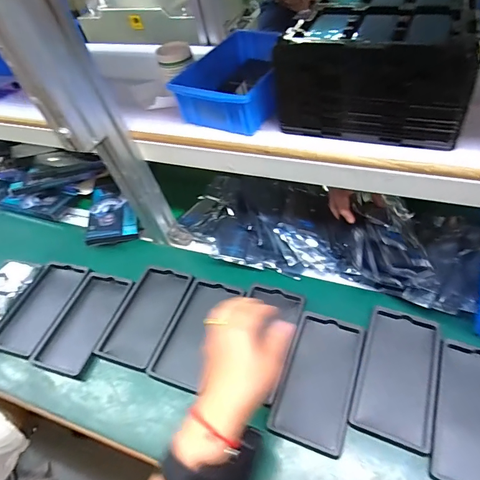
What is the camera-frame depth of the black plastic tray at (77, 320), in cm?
57.3
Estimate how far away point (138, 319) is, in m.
0.560
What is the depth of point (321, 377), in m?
0.463
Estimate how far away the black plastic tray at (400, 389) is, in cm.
46.3
